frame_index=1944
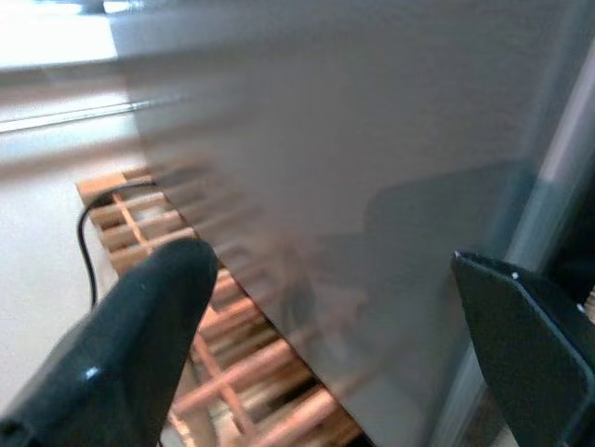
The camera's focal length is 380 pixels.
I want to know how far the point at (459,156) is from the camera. about 98 millimeters
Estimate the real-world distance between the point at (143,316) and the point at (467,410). about 114 millimeters
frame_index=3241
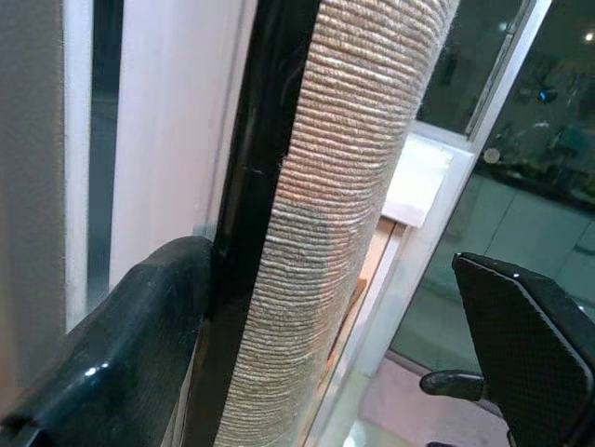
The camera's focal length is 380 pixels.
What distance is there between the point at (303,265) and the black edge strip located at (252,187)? about 23 millimeters
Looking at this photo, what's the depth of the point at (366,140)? about 79 millimeters
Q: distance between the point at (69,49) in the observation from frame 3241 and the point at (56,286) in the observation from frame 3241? about 63 millimeters
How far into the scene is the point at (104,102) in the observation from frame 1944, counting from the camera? about 395 millimeters
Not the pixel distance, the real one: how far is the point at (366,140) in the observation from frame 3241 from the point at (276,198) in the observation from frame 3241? about 22 millimeters
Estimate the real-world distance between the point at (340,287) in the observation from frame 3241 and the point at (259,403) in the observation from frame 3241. about 42 millimeters
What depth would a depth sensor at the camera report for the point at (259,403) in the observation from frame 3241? about 109 millimeters
